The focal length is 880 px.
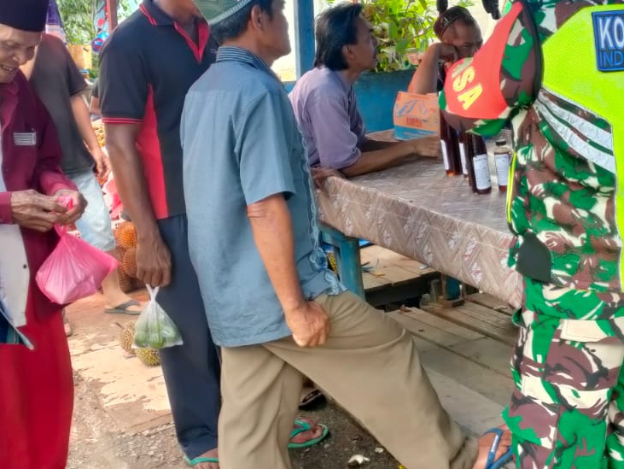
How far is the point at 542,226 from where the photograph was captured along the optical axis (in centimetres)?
207

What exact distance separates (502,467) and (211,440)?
1.37 meters

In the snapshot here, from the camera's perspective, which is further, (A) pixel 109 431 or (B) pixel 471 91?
(A) pixel 109 431

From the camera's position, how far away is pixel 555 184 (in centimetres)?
201

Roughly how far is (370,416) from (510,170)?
3.65 ft

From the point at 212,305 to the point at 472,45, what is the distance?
2.76m

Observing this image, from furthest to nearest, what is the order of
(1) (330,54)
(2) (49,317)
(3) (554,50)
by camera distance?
(1) (330,54) → (2) (49,317) → (3) (554,50)

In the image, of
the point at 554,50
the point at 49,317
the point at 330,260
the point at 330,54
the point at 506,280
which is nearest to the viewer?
the point at 554,50

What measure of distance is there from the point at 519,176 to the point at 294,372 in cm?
114

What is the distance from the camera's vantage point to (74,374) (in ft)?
17.1

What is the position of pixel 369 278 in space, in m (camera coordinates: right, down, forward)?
(0.35, 0.25, 5.27)

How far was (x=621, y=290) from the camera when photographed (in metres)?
1.95

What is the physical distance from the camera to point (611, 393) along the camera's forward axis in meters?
2.11

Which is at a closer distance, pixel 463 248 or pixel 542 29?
pixel 542 29

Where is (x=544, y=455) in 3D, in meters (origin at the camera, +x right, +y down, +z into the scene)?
(0.57, 0.54, 2.14)

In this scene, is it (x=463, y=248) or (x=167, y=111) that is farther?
(x=167, y=111)

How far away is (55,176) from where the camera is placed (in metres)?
3.45

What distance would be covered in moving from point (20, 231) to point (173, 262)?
0.58 m

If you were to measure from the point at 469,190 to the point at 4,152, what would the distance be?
1.65 m

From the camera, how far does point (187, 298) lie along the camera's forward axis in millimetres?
3484

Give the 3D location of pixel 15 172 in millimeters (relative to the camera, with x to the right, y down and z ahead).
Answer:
(-1024, -224, 3299)

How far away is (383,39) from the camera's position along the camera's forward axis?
707cm

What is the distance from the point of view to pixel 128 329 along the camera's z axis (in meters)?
5.53
